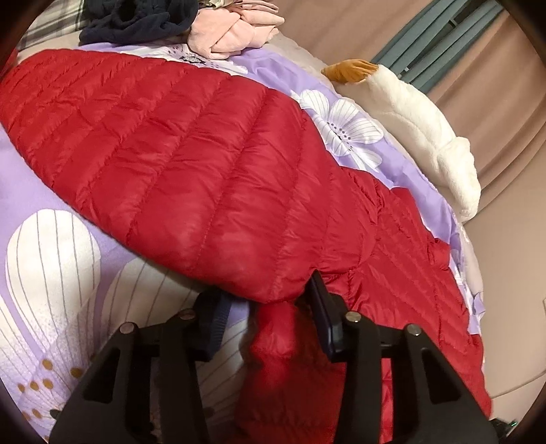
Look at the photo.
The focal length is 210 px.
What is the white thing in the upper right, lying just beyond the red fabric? A plush toy with an orange-brown end
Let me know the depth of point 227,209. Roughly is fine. 85 millimetres
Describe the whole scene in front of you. A puffy red quilted garment is spread over a purple sheet printed with large white flowers, and part of it is raised near your black gripper fingers. A white plush toy lies behind it on the right, with beige and grey-green curtains hanging beyond. Pink and dark folded fabrics sit along the top edge of the view.
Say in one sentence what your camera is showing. A red quilted garment lies across a purple sheet with white flowers, with black gripper fingers in front of it and a white plush toy behind it.
